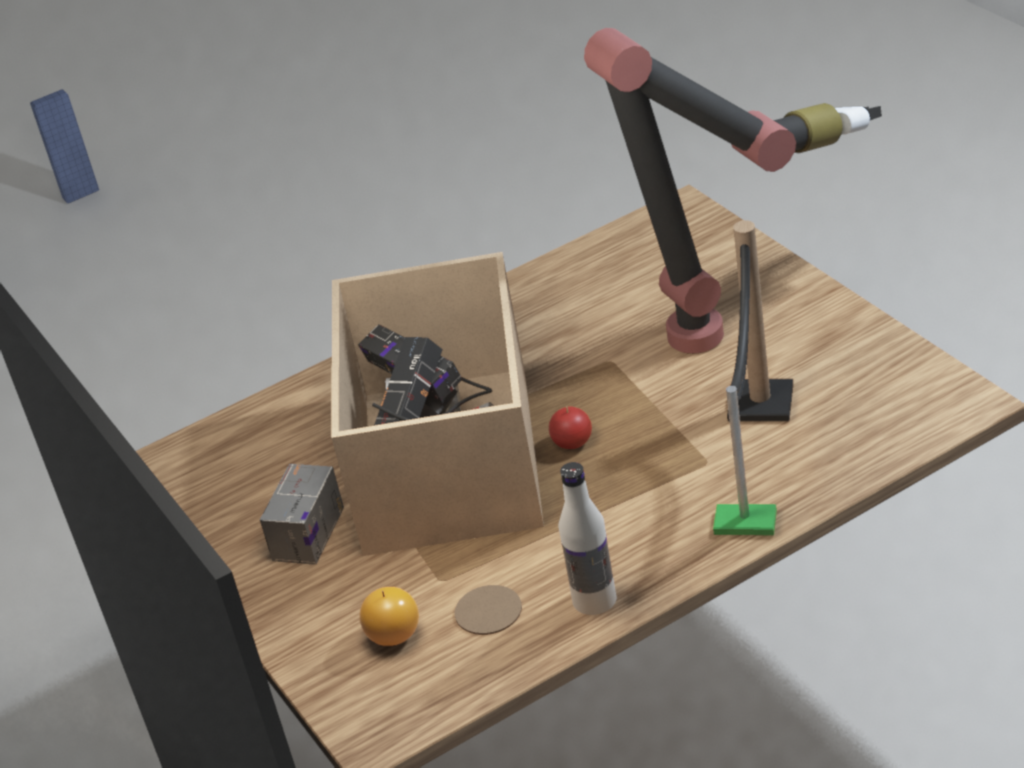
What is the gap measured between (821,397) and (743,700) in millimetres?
708

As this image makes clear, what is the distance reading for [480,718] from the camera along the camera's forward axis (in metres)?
2.531

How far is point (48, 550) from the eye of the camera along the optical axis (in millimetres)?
4001

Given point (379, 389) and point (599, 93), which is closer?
point (379, 389)

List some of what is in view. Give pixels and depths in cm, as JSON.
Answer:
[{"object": "coaster", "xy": [488, 609], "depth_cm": 267.6}, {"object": "bottle", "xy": [585, 546], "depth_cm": 256.8}]

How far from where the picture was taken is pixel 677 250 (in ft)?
9.680

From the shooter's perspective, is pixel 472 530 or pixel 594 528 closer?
pixel 594 528

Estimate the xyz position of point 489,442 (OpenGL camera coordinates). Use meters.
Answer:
(-0.031, -0.080, -2.696)

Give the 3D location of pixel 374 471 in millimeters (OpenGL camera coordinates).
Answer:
(-189, -120, -2712)

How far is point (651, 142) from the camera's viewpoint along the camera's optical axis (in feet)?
9.257

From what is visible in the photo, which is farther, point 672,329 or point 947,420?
point 672,329

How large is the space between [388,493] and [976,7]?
3.030 metres

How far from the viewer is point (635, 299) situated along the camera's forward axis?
3.197 metres

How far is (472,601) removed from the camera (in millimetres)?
2693

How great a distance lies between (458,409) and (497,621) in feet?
1.380

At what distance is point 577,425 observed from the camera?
2.884 metres

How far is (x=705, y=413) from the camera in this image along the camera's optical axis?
2941 mm

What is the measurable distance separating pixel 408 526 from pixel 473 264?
1.416 feet
